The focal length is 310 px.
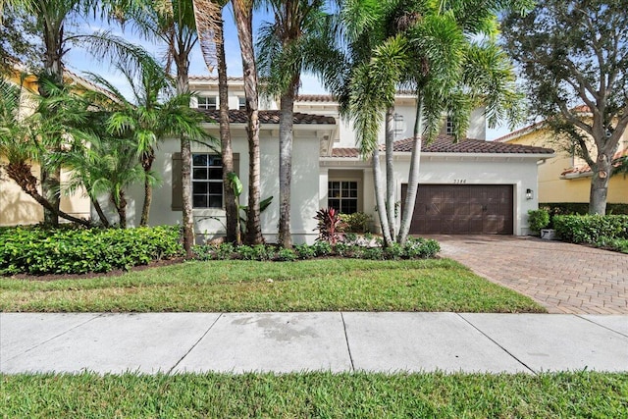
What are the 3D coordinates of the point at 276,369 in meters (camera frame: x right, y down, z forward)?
(-0.39, 1.64, 3.12)

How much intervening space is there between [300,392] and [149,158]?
765 cm

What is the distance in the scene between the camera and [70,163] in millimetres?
6449

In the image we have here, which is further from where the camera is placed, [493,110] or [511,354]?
[493,110]

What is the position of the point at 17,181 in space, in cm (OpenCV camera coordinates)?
(-656, -63, 675)

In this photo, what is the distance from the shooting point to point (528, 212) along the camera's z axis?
13.8 meters

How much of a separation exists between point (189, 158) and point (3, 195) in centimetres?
883

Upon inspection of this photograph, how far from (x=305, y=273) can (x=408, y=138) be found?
1196 centimetres

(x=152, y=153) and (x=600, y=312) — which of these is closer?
(x=600, y=312)

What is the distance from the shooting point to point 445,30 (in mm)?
6629

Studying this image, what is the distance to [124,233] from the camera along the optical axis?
23.4ft

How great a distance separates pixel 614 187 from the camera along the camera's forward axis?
51.9ft

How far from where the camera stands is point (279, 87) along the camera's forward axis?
26.7 ft

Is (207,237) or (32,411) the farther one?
(207,237)

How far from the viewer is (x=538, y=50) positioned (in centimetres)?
1234

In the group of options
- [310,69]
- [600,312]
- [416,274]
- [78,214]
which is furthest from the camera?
[78,214]

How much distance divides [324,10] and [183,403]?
9.08m

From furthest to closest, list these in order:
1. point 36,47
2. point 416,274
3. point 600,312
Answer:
1. point 36,47
2. point 416,274
3. point 600,312

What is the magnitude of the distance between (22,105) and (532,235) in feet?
60.1

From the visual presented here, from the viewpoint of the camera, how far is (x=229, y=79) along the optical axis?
17672 mm

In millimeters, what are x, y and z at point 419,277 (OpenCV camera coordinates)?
(2188, 1405, 6332)

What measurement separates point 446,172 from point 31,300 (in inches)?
562

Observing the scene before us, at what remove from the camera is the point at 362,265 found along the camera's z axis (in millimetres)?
7336
